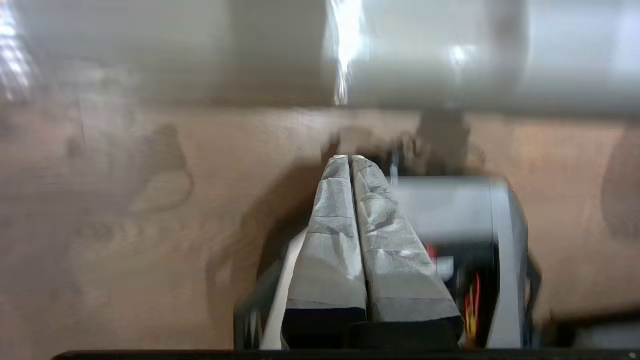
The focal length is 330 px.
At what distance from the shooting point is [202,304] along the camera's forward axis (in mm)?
708

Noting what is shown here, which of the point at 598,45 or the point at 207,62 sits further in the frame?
the point at 598,45

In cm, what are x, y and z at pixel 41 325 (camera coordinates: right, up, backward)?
(-55.0, -27.7, -63.7)

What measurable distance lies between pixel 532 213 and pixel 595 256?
0.32 meters

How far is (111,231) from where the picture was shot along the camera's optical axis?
621 millimetres

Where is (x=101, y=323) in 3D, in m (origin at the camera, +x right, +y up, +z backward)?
(-0.450, -0.286, -0.665)

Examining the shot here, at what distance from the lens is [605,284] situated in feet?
3.34

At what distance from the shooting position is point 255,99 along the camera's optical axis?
0.61 metres

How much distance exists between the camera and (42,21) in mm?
513

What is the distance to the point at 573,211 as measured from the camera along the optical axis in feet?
2.93

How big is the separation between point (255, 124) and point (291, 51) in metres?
0.15

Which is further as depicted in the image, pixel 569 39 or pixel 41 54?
pixel 569 39

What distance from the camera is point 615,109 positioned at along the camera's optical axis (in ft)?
2.68

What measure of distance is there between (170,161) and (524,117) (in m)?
0.79

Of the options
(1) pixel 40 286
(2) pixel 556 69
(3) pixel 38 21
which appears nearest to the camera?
(3) pixel 38 21

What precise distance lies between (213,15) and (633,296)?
1.48 m

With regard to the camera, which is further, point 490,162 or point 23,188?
point 490,162

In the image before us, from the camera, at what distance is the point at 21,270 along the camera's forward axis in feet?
1.98

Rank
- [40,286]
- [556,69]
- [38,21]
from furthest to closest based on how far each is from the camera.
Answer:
[556,69]
[40,286]
[38,21]

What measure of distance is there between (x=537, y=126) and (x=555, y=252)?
0.40 m

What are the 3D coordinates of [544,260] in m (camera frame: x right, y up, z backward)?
(0.649, -0.218, -0.926)

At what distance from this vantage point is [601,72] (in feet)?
2.54

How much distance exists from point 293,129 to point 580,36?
0.69 m
